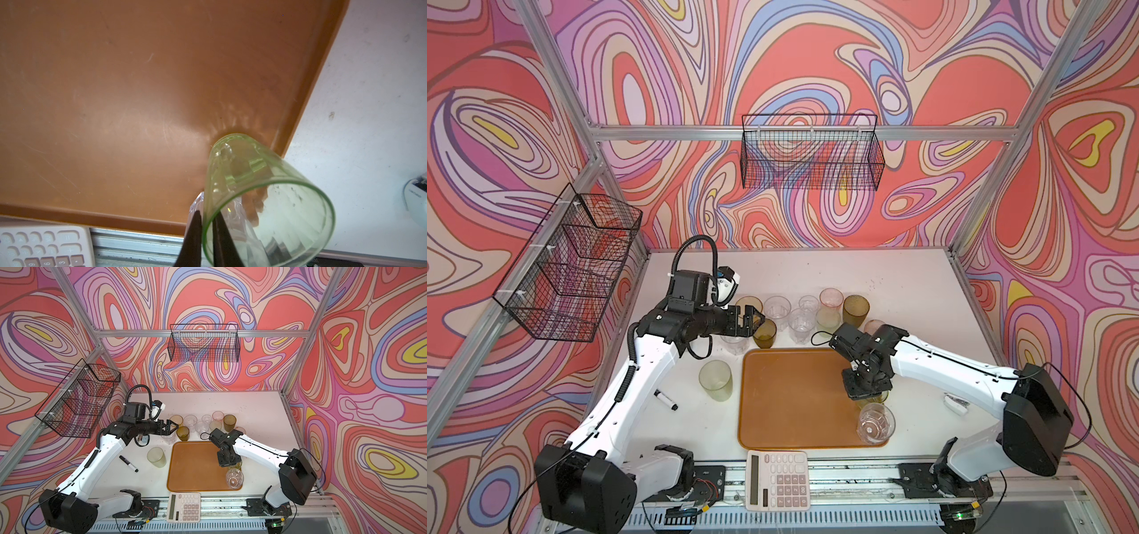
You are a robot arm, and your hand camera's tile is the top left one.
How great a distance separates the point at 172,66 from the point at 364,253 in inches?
14.15

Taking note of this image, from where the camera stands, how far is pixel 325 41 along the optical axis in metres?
0.11

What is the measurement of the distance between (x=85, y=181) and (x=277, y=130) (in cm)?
21.2

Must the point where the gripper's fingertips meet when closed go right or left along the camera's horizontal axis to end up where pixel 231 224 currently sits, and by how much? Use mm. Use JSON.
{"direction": "right", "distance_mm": 23}

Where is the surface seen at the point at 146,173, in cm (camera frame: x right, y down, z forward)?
(-6.4, 4.1, 16.4)

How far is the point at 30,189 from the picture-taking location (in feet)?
0.57

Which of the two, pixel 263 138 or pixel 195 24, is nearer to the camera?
pixel 195 24

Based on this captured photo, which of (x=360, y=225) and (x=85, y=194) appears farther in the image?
(x=360, y=225)

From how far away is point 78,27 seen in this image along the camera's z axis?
0.363 ft

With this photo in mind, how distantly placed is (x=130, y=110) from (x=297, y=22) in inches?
5.86

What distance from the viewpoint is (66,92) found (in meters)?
0.13

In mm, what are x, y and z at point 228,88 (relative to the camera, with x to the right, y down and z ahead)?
(20, -36, 128)

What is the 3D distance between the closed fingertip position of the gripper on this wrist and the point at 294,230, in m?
0.07

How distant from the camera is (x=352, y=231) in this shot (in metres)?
0.20

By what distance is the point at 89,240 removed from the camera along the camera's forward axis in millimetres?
200

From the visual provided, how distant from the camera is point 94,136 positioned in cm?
14.6

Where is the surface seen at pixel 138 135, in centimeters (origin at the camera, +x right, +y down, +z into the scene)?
(-6.5, 0.2, 14.6)

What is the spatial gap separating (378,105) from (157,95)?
0.20 meters

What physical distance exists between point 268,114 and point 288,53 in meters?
0.05

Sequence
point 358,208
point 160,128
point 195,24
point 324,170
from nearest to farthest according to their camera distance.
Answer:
1. point 195,24
2. point 160,128
3. point 324,170
4. point 358,208

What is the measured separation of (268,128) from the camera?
0.466 ft

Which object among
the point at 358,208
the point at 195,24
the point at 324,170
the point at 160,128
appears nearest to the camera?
the point at 195,24

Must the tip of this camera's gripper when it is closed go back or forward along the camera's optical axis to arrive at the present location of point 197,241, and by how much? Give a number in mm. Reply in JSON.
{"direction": "back", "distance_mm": 26}

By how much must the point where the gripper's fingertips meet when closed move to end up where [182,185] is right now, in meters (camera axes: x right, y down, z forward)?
(-0.025, 0.005, 0.076)

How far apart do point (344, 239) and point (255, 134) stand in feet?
0.71

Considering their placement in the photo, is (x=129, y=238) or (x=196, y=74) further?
(x=129, y=238)

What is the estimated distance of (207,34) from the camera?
0.11m
